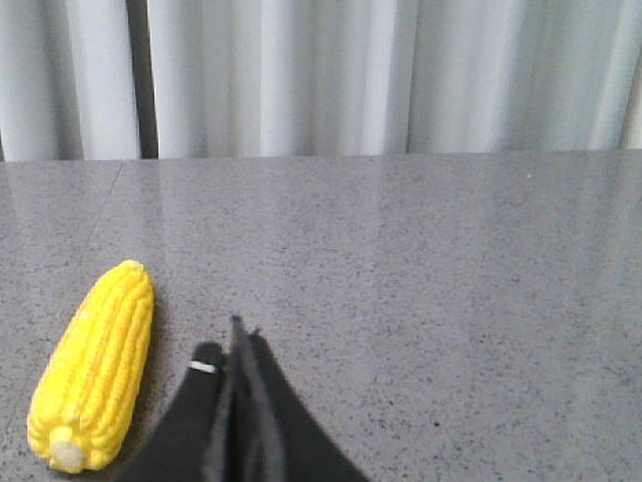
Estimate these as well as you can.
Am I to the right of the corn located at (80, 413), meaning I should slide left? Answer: Yes.
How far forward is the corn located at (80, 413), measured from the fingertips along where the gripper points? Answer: Approx. 6.8in.
